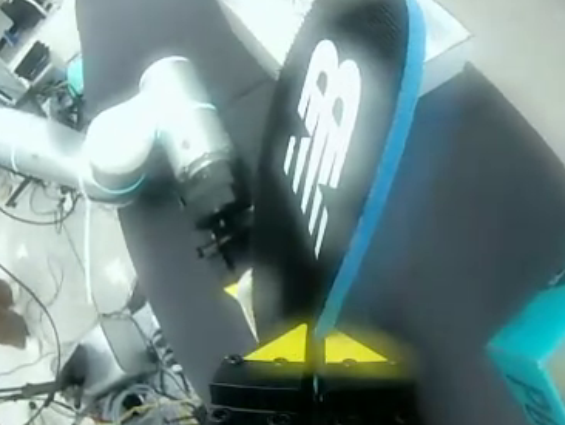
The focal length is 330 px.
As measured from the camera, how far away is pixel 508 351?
0.29 meters

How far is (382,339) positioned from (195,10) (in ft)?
2.63

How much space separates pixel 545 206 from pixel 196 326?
583 mm

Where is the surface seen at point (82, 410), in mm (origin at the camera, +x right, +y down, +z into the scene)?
(-825, 777, 943)

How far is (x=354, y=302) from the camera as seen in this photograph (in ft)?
1.42

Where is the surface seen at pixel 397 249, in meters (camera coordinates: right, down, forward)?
(0.160, 0.053, 0.434)

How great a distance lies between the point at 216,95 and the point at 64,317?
161.4 cm

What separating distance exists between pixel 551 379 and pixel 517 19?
0.57 metres

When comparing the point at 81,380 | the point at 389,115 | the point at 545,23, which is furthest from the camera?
the point at 81,380

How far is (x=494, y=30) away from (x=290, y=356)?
639 millimetres

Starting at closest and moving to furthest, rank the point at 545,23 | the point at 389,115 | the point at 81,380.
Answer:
the point at 389,115 < the point at 545,23 < the point at 81,380

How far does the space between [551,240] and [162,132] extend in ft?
2.00

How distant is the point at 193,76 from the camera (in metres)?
0.46

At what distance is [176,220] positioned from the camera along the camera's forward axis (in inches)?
20.76

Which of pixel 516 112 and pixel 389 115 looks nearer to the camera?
pixel 389 115

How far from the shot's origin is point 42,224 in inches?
62.74

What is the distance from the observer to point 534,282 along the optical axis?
0.37 meters

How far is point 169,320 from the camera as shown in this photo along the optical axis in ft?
1.60

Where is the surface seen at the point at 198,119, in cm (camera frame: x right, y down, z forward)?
(-11.9, -12.8, 43.2)

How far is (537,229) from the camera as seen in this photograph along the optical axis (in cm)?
38.5

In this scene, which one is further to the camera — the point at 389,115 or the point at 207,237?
the point at 207,237

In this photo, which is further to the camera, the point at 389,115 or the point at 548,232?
the point at 548,232

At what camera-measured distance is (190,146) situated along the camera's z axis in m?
0.42
